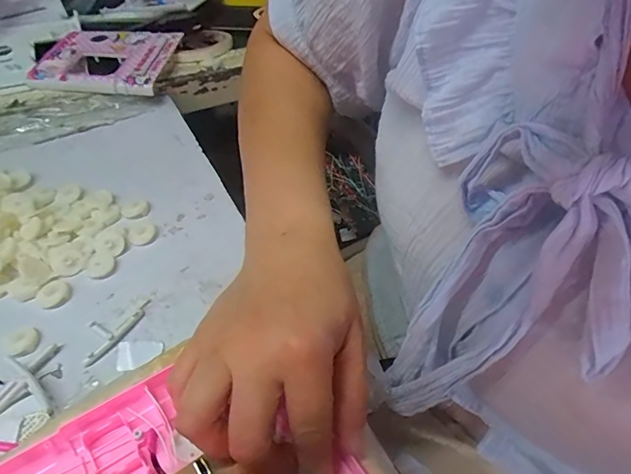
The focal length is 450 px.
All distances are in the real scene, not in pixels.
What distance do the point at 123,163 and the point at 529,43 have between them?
1.241ft

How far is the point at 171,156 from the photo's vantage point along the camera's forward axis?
1.502 ft

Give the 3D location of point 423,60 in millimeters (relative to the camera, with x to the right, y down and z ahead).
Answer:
(53, -86, 222)

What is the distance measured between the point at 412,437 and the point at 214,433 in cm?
18.7

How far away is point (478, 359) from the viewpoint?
216 millimetres

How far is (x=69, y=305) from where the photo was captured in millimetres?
339

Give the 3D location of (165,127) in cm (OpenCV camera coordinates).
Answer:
(-16.2, -11.8, 48.9)

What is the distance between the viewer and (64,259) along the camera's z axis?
0.356 m

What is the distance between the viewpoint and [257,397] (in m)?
0.210

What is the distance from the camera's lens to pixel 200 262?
370mm

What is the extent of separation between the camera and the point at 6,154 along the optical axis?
449mm

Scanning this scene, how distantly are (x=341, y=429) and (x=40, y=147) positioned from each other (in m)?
0.421

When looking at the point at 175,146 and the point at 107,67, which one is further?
the point at 107,67

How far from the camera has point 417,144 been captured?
256mm

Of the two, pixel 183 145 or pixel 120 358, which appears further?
pixel 183 145

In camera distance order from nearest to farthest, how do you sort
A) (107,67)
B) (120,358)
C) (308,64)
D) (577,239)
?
(577,239) < (120,358) < (308,64) < (107,67)

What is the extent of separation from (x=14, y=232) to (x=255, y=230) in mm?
229

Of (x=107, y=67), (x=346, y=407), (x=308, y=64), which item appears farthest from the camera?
(x=107, y=67)

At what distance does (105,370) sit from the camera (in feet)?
1.008

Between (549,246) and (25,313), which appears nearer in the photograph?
(549,246)

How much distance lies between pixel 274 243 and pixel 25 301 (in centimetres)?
21.5

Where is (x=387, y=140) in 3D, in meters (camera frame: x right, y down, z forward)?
(0.045, -0.061, 0.286)

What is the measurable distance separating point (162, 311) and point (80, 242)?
0.098 m
